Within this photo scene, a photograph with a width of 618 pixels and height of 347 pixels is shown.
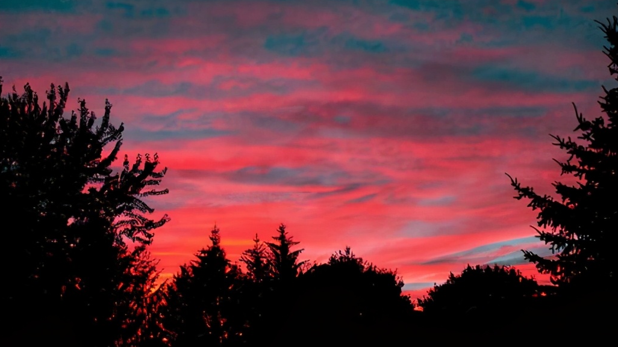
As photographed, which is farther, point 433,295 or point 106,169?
point 433,295

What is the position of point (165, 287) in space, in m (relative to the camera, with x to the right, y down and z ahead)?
(-14.67, 11.66, 55.42)

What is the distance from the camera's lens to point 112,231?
1166 inches

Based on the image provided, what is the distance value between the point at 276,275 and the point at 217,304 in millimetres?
9575

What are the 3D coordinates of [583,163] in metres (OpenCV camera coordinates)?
(12.19, -0.43, 23.90)

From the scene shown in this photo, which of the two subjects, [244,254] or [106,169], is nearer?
[106,169]

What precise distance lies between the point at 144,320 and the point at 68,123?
66.8ft

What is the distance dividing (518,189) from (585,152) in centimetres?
330

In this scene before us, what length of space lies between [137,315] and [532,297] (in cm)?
3207

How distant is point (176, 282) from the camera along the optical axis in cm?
5234

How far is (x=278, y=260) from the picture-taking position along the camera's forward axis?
57.7m

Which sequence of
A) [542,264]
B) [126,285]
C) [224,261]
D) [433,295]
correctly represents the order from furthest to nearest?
[433,295] > [224,261] > [126,285] > [542,264]

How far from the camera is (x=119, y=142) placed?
2823 centimetres

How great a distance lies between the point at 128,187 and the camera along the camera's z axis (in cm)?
2789

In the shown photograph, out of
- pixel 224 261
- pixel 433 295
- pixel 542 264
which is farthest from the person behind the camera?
pixel 433 295

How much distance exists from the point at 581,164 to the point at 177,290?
39438 millimetres

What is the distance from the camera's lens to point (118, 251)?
37429 mm

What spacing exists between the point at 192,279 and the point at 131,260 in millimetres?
12428

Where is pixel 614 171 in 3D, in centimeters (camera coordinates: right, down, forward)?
(1295, -8, 2283)

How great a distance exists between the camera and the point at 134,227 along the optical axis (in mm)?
29180

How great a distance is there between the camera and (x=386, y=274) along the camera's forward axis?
78.7 m

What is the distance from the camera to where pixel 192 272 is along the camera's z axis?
50.6 m

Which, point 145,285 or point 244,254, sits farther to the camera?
point 244,254
